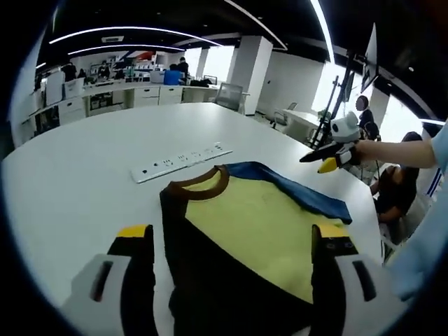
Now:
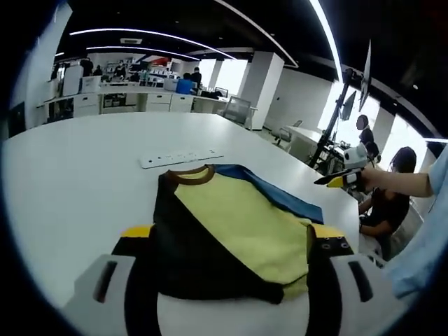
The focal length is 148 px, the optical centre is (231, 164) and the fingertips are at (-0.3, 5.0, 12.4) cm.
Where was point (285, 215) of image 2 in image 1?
[316, 219]
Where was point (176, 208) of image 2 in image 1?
[190, 235]
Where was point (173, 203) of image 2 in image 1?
[186, 230]
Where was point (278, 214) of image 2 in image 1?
[308, 219]
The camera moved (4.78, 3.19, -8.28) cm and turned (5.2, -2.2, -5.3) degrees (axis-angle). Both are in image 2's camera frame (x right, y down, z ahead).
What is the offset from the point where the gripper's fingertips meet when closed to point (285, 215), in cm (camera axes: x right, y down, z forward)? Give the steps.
In image 1: (316, 219)
Lens distortion: too large to triangulate
Depth ≈ 31.2 cm
Right of the camera ≈ 12.5 cm
Down from the camera ≈ 12.0 cm
From the fingertips = (right, down, depth) − fingertips = (12.5, 12.0, 31.2) − (-0.3, 5.0, 12.4) = (12.8, 7.0, 18.8) cm
Between the fingers? no
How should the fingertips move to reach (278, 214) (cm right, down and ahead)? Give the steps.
In image 1: (308, 219)
Lens distortion: too large to triangulate
Depth ≈ 31.9 cm
Right of the camera ≈ 11.0 cm
Down from the camera ≈ 11.8 cm
From the fingertips = (right, down, depth) − fingertips = (11.0, 11.8, 31.9) − (-0.3, 5.0, 12.4) = (11.3, 6.8, 19.5) cm
Between the fingers? no
